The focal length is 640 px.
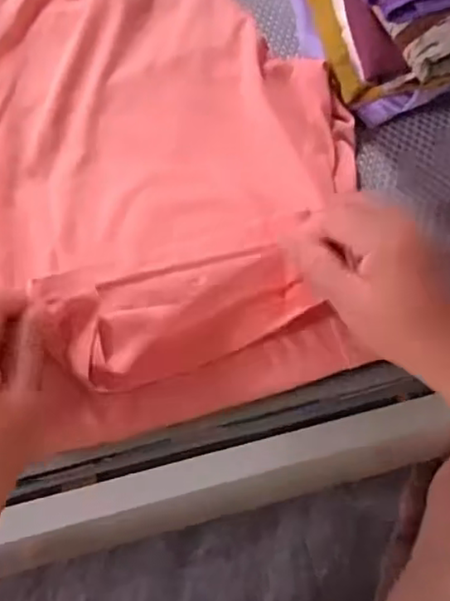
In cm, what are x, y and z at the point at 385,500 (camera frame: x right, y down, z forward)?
(19.9, 24.8, 78.9)

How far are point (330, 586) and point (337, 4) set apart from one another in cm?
66.6

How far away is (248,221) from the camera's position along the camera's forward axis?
1.357 feet

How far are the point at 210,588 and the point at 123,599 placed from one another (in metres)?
0.114

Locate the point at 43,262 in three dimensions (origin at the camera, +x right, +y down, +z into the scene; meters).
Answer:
(-0.115, -0.024, 0.403)

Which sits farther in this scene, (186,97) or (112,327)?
(186,97)

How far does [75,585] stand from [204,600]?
0.169 meters

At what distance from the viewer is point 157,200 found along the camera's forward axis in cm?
43.2

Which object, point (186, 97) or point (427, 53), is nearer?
point (427, 53)

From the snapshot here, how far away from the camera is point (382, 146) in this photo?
0.453m

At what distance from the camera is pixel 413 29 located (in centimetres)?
37.6

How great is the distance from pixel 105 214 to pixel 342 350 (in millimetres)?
179

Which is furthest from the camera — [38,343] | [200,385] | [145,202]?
[145,202]

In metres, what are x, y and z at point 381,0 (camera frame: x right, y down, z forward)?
(0.090, -0.173, 0.375)

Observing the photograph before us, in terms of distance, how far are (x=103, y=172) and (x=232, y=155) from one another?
8.9cm

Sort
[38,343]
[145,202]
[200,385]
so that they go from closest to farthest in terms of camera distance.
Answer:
[38,343] → [200,385] → [145,202]

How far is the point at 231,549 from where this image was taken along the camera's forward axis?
821 millimetres

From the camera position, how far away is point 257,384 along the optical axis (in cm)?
39.6

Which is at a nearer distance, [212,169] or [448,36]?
[448,36]

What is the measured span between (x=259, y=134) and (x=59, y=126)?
0.140 metres

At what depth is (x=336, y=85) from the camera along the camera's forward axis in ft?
1.461

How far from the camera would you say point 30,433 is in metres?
0.318

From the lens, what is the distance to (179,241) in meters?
0.416
